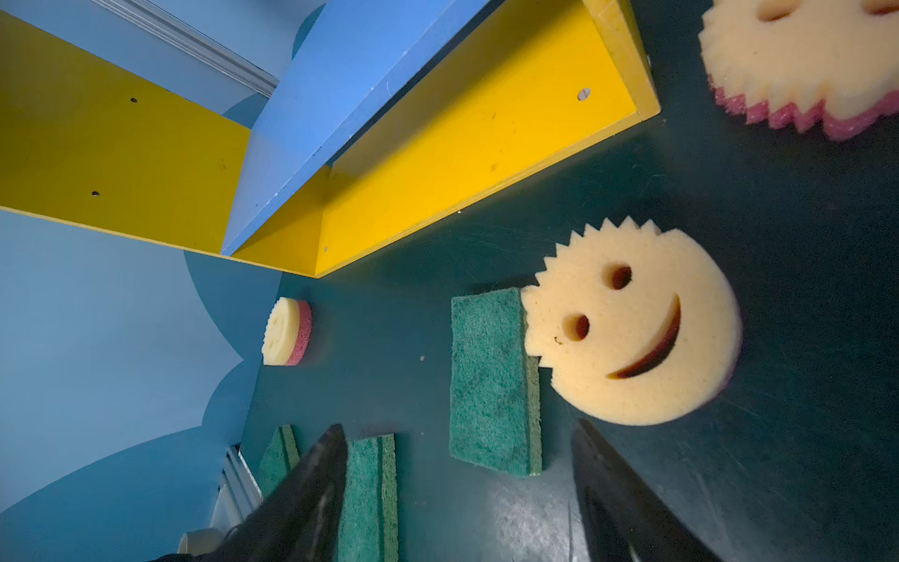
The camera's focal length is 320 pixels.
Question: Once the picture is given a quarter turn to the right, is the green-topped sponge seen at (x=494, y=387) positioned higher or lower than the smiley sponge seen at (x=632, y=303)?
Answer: higher

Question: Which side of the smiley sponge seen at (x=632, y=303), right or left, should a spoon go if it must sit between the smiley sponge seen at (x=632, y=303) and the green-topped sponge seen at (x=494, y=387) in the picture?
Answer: left

